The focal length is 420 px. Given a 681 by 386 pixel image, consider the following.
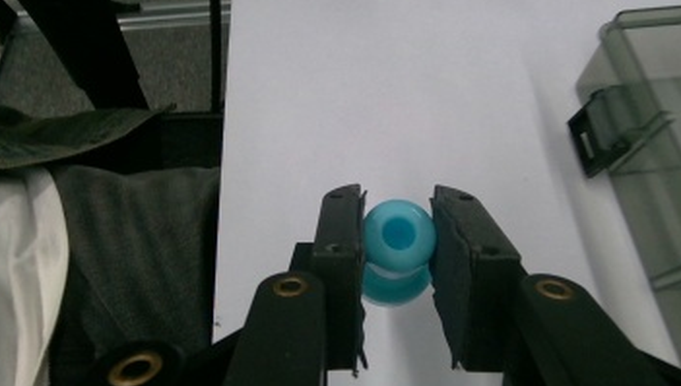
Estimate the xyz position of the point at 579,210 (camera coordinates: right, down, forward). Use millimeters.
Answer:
(98, 7, 169)

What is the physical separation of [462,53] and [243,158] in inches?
4.68

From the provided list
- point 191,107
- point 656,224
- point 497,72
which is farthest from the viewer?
point 191,107

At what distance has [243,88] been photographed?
20.7cm

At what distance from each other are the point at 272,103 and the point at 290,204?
54 mm

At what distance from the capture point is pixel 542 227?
167 mm

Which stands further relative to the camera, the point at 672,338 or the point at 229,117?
the point at 229,117

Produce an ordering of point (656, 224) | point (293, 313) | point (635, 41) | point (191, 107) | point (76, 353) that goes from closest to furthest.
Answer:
point (293, 313) < point (656, 224) < point (635, 41) < point (76, 353) < point (191, 107)

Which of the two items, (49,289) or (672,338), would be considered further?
(49,289)

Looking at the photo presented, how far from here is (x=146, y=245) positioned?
272 mm

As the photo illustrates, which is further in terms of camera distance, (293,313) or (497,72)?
(497,72)

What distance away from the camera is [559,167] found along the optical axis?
0.584ft

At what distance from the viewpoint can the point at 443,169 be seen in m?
0.18

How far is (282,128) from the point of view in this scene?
196 millimetres

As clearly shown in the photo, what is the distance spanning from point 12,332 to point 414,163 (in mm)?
237

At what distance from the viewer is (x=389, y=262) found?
86mm

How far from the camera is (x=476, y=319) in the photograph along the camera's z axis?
0.07 metres

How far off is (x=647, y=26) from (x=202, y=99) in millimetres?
998

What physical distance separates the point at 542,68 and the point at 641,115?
0.07 meters

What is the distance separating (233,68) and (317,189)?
0.08 m

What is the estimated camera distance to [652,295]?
15.3cm

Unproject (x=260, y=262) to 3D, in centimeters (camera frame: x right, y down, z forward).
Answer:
(-3.2, 2.8, 17.0)

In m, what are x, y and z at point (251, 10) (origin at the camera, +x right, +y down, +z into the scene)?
(-0.048, -0.099, 0.229)
